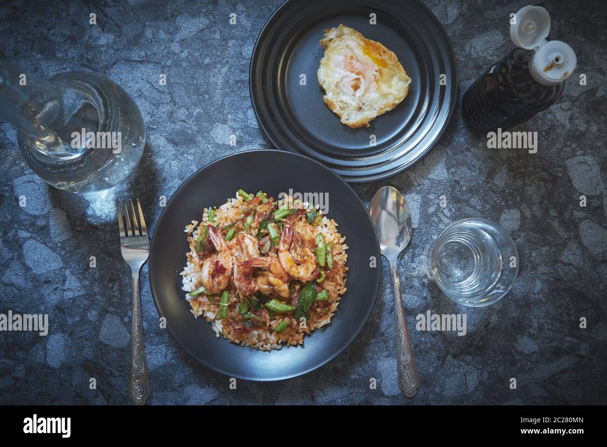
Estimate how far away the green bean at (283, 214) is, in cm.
40.4
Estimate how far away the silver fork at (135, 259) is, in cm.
41.5
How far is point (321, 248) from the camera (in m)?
0.40
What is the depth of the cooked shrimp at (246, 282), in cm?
37.1
